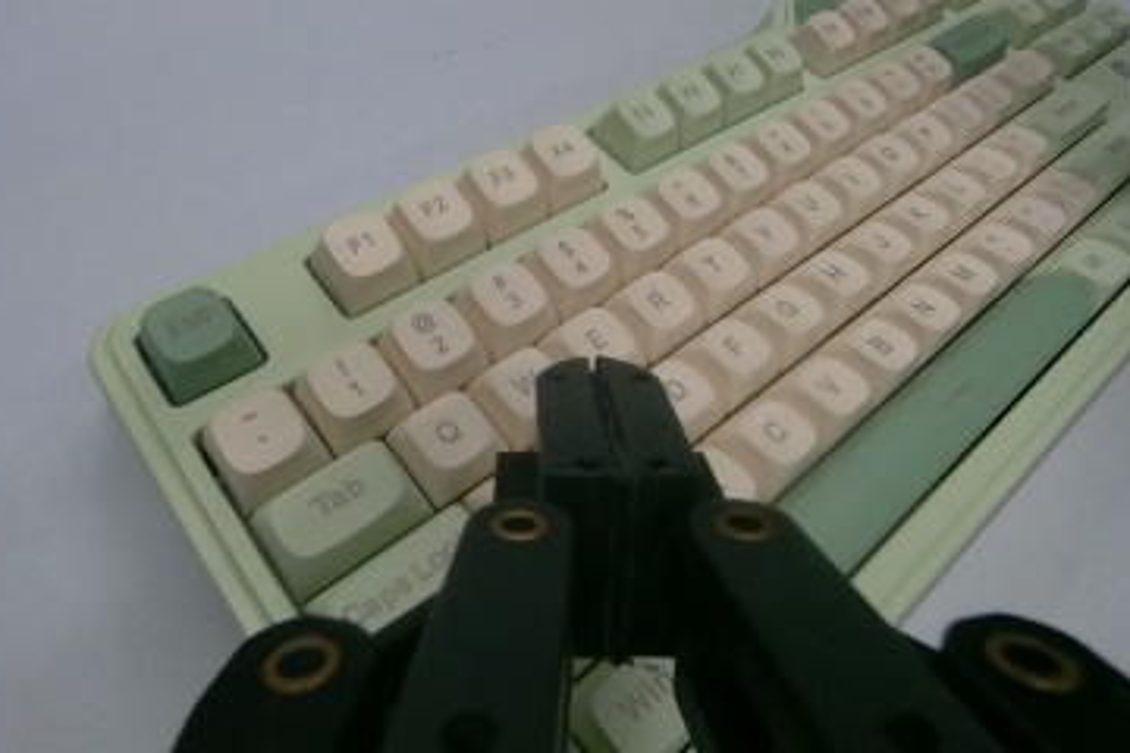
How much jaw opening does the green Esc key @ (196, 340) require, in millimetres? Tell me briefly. I'd estimate 20 mm.
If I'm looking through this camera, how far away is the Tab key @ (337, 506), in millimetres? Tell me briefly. The depth is 118 mm.
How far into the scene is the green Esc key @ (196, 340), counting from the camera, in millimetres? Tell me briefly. It's roughly 128 mm from the lens.
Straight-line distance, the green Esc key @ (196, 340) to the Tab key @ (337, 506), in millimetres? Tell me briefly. Approximately 43 mm.
